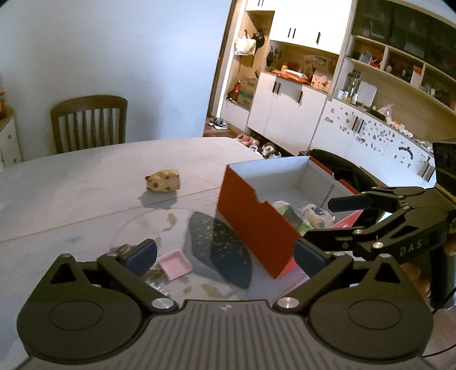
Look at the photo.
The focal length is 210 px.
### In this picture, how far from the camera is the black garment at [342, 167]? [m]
roughly 0.808 metres

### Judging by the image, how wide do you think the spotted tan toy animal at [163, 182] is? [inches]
roughly 1.9 inches

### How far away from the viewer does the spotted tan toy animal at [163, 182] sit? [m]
roughly 0.435 metres

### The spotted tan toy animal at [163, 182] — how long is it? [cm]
roughly 7.5 centimetres

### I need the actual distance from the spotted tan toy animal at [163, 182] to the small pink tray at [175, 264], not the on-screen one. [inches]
roughly 7.2 inches

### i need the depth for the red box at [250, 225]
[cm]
roughly 37.3 centimetres

